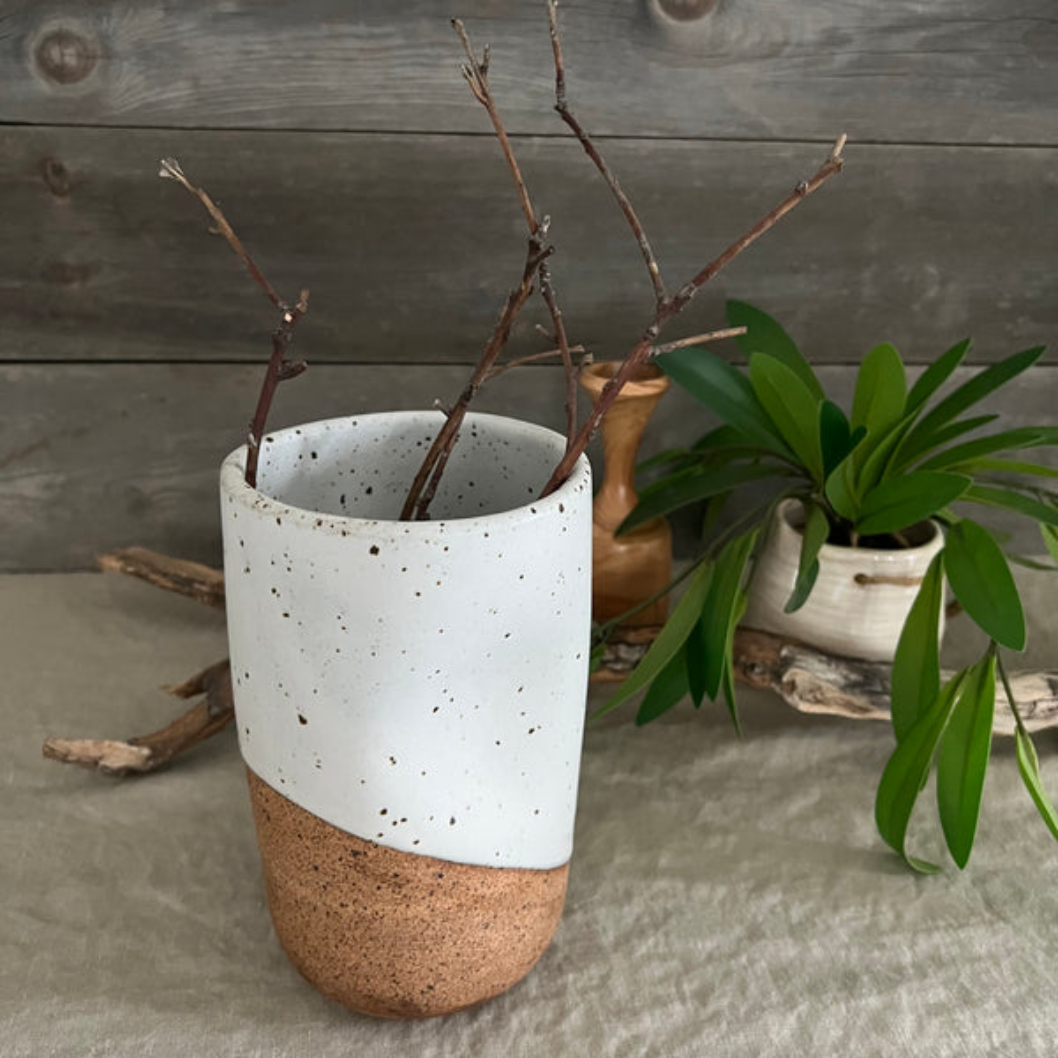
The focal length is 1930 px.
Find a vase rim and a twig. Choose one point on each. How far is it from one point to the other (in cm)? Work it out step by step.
Vase rim: pixel (411, 528), depth ≈ 55.7 cm
Twig: pixel (510, 309), depth ≈ 58.4 cm
Gap in the image plane ≈ 7.2 cm
Depth gap = 58.4 - 55.7 = 2.7 cm
Total distance = sqrt(gap in the image plane^2 + depth gap^2) = sqrt(7.2^2 + 2.7^2) = 7.7 cm
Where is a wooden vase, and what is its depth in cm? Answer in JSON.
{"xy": [616, 499], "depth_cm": 86.1}
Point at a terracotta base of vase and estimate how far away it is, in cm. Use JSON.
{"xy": [395, 917], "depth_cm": 60.8}
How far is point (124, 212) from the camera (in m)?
0.869
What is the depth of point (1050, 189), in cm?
90.5
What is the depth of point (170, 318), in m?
0.895
